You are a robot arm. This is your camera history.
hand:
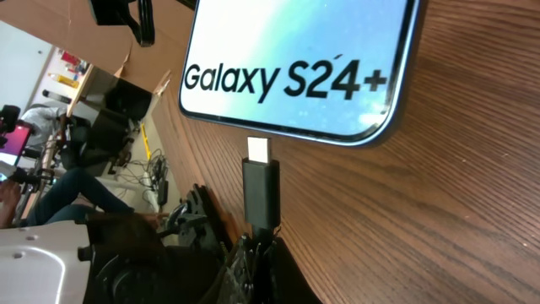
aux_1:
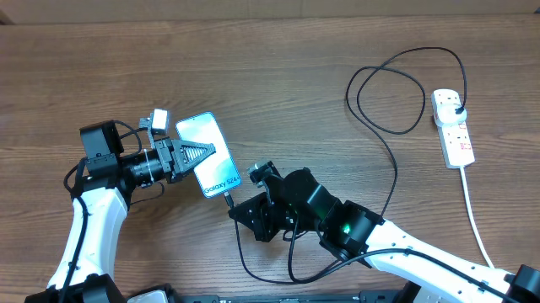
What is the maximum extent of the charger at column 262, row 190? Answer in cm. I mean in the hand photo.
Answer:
3 cm.
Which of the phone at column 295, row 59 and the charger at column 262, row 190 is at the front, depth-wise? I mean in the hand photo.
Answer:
The phone.
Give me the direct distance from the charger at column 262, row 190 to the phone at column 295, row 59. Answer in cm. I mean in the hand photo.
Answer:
4 cm.
